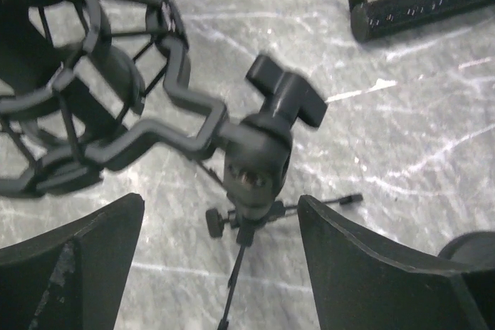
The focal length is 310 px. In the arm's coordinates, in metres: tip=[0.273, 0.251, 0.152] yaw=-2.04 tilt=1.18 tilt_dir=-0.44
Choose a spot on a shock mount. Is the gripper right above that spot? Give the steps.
Shock mount: at (51, 100)
Going straight down, the gripper lands at: (228, 221)
Error right in the image: about -0.043 m
Error up in the image: about 0.017 m
Image right, in the arm's axes = (cos(yaw), sin(yaw)) = (cos(-2.04), sin(-2.04)) = (-0.452, -0.892)
Image up, in the arm's axes = (-sin(yaw), cos(yaw)) = (0.892, -0.452)
Move = error right * image right + error up * image up = -0.043 * (-0.452, -0.892) + 0.017 * (0.892, -0.452) = (0.035, 0.031) m
Target = tip + move = (0.273, 0.251) + (0.035, 0.031) = (0.308, 0.282) m
Length of the move = sqrt(0.035^2 + 0.031^2) = 0.047 m
Lined up (within 0.02 m)? 0.047 >= 0.02, so no
